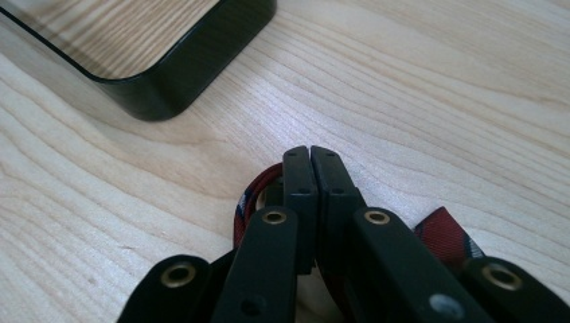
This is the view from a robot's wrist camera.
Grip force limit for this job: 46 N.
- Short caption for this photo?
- Black gripper over patterned fabric
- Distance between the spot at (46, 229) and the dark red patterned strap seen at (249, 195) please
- 0.086 m
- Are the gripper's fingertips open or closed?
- Closed, or nearly so
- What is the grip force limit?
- 46 N
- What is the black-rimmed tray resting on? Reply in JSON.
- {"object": "black-rimmed tray", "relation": "on", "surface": "light wood-grain table"}
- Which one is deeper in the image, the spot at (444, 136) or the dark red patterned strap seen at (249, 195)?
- The spot at (444, 136)
